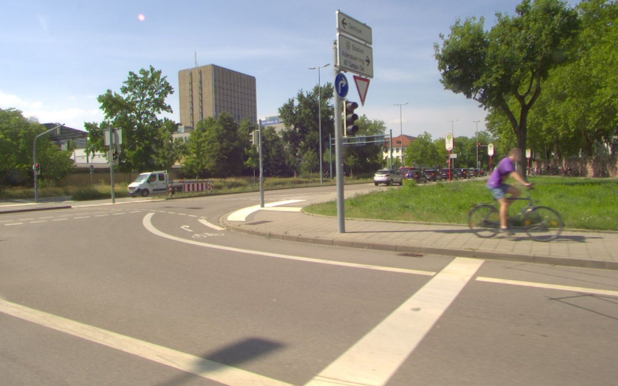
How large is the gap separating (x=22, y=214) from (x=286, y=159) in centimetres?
6102

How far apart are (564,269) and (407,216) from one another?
5.52m

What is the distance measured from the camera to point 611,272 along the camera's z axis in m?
6.93

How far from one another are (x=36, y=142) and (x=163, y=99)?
60.3ft

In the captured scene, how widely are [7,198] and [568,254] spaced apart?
1679 inches

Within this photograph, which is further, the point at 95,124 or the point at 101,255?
the point at 95,124

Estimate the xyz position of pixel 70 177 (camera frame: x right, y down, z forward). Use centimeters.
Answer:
(-3148, -197, 5407)

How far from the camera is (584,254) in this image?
25.5 feet

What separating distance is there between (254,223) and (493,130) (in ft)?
194

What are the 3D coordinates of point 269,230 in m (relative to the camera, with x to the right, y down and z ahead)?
(-1.10, 0.98, 11.44)

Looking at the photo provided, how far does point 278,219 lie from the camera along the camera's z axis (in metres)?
13.6

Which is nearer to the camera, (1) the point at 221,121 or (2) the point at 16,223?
(2) the point at 16,223

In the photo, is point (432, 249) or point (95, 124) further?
point (95, 124)

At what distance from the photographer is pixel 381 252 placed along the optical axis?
8755mm

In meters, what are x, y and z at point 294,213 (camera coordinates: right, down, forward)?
(-0.54, 0.71, 15.02)

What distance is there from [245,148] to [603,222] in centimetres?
6102

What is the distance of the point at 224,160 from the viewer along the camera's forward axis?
217 feet

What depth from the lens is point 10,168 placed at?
1498 inches

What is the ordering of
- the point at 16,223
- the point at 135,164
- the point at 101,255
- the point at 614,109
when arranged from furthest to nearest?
the point at 135,164, the point at 614,109, the point at 16,223, the point at 101,255

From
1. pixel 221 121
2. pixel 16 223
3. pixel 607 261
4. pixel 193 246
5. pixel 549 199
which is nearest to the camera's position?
pixel 607 261

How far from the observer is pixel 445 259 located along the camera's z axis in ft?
26.1

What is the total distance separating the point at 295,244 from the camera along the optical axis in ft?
31.9

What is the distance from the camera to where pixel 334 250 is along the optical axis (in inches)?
358
